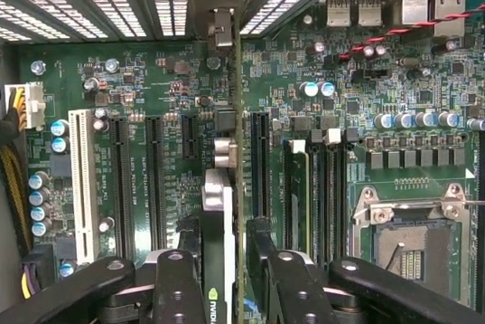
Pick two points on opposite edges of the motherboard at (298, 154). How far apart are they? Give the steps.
Real span ≈ 27.8 cm
Endpoints: (27, 147), (482, 160)
Span in the image = sqrt((482 - 27)^2 + (160 - 147)^2) = 455 px
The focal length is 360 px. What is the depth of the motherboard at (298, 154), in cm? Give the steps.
Depth = focal length * real span / span in the image = 360 * 27.8 / 455 = 22.0 cm
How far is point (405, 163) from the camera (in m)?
0.211
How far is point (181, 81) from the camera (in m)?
0.207
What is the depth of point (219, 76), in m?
0.208
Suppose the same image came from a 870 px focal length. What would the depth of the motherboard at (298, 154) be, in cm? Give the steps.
Depth = focal length * real span / span in the image = 870 * 27.8 / 455 = 53.2 cm
